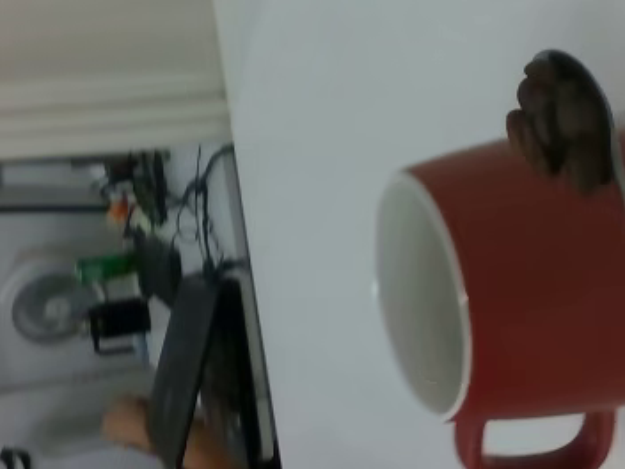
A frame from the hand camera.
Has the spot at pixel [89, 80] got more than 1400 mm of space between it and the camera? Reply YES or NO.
NO
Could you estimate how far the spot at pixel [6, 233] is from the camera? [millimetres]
Looks like 2856 mm.
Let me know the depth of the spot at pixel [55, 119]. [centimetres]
Maybe 94.6 cm.
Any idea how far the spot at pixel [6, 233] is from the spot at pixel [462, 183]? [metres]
About 2.678 m.
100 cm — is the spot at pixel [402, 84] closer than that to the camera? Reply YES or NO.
YES
